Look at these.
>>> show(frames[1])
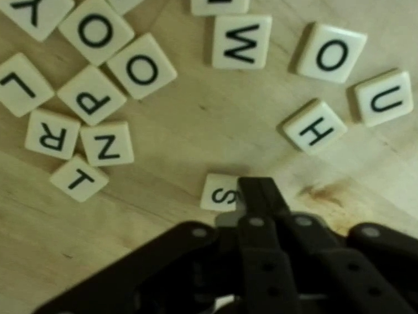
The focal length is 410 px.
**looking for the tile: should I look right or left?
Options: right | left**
right

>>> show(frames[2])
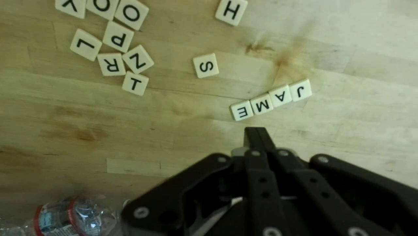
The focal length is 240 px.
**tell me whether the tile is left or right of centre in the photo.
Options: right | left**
left

